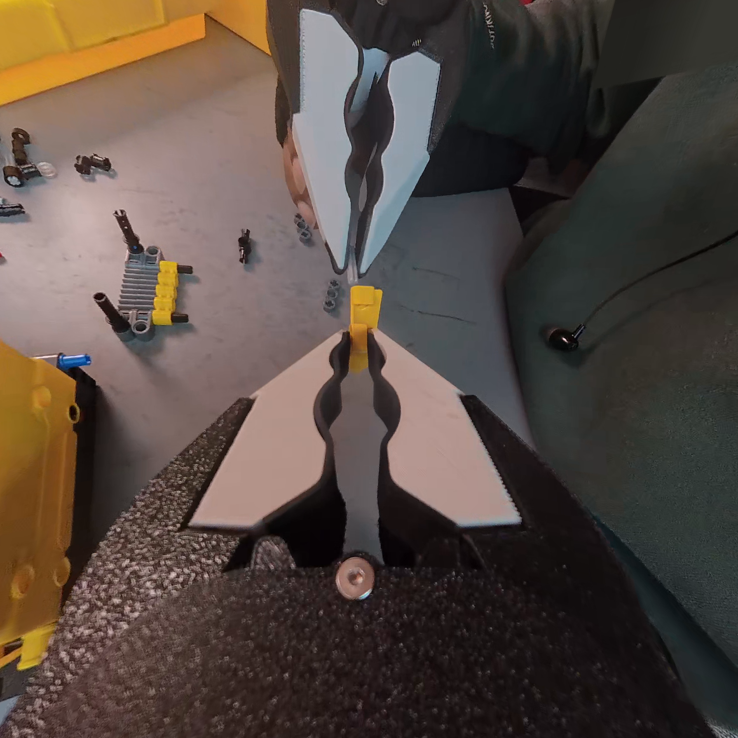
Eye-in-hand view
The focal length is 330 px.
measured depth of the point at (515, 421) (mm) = 203
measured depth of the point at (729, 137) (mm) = 160
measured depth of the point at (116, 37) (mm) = 214
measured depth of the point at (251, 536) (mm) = 62
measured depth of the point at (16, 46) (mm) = 179
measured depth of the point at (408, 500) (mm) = 69
